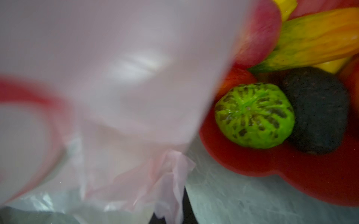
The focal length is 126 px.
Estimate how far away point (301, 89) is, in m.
0.127
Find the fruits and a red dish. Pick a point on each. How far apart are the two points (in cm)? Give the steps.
Fruits: at (254, 114), depth ≈ 11.5 cm
Red dish: at (291, 170), depth ≈ 11.5 cm
Offset across the image ≈ 5.9 cm
Depth offset = 11.5 - 11.5 = 0.0 cm
Straight-line distance = √(offset across the image² + depth offset²) = √(5.9² + 0.0²) = 5.9 cm
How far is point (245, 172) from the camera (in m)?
0.120
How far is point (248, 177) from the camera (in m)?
0.160
